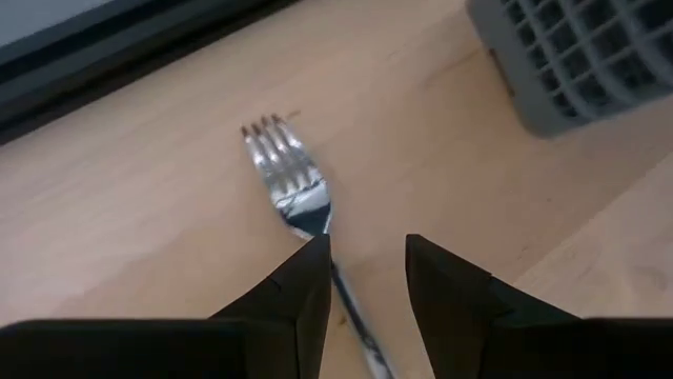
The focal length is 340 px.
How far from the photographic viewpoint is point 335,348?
5.11 inches

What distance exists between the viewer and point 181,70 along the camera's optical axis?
138mm

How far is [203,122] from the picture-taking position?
13.6 centimetres

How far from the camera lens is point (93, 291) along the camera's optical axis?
0.395 ft

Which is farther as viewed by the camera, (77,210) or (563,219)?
(563,219)

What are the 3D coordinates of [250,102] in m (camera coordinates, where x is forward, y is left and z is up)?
(0.140, 0.036, 0.037)

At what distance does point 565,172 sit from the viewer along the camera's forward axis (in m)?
0.16

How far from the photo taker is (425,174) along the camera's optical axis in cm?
14.7

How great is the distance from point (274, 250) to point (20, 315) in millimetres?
88

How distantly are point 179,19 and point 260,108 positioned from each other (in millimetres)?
45

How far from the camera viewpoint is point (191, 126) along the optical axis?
0.443ft

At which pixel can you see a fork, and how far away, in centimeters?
(289,180), 13.3 centimeters

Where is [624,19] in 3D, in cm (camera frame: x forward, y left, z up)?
(10.9, -9.2, 5.6)

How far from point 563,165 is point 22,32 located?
0.23 m

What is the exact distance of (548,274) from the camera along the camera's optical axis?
0.486ft

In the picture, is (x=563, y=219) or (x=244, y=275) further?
(x=563, y=219)

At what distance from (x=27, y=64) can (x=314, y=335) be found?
13.2 cm
